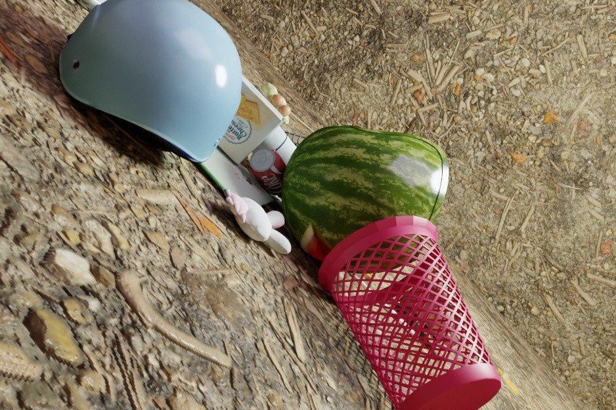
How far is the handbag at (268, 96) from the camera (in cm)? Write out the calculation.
Endpoints: (271, 84), (272, 149)
True size: about 12.6 cm
Size in the image = sqrt((272 - 271)^2 + (149 - 84)^2) = 65 px
Focal length: about 600 px
Depth = focal length * true size / size in the image = 600 * 12.6 / 65 = 116.3 cm
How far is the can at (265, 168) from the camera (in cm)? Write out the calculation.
Endpoints: (269, 148), (269, 192)
True size: about 7.5 cm
Size in the image = 192 - 148 = 44 px
Depth = focal length * true size / size in the image = 600 * 7.5 / 44 = 102.3 cm
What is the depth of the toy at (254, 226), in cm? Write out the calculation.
Endpoints: (226, 191), (290, 251)
True size: about 11.7 cm
Size in the image = sqrt((290 - 226)^2 + (251 - 191)^2) = 88 px
Depth = focal length * true size / size in the image = 600 * 11.7 / 88 = 79.8 cm
